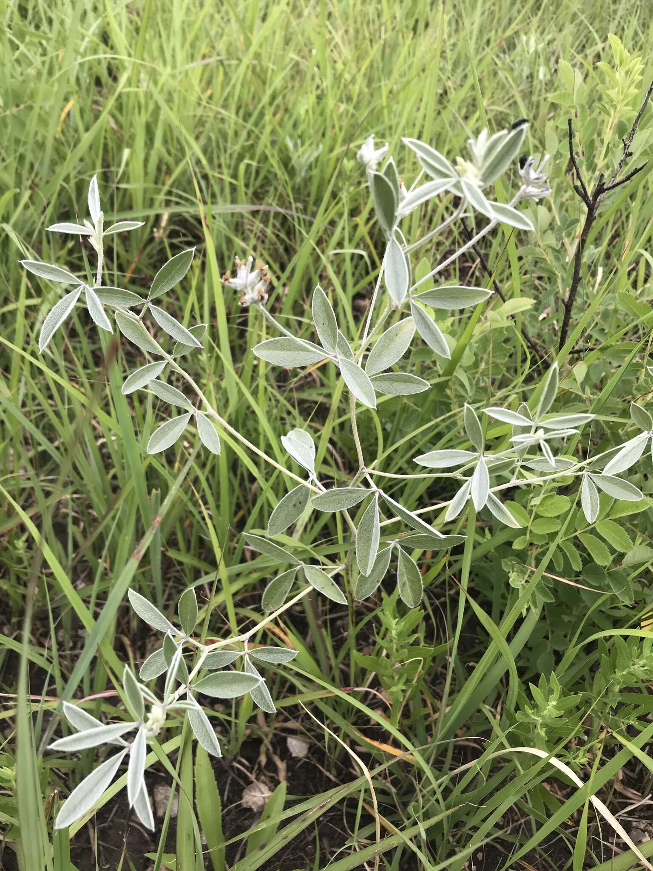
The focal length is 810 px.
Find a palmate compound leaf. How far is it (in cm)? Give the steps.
Location: (137, 767)
Edges: (132, 806), (141, 727)
Size in pixels = sqrt((141 - 132)^2 + (806 - 727)^2) = 80 px
Physical size ≈ 3.7 cm
Distance from the camera = focal length * physical size / size in pixels = 810 * 3.7 / 80 = 37.5 cm
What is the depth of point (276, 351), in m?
0.441
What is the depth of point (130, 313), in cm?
46.3
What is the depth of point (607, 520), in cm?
54.2
